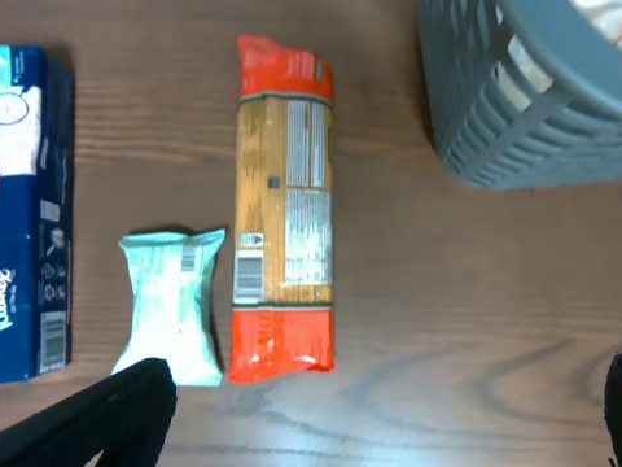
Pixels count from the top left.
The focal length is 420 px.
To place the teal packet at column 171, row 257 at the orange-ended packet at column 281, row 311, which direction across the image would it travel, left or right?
Right
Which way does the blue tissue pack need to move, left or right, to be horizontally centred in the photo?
Right
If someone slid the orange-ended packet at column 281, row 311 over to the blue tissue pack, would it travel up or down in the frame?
Up
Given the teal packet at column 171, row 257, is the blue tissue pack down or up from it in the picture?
Up
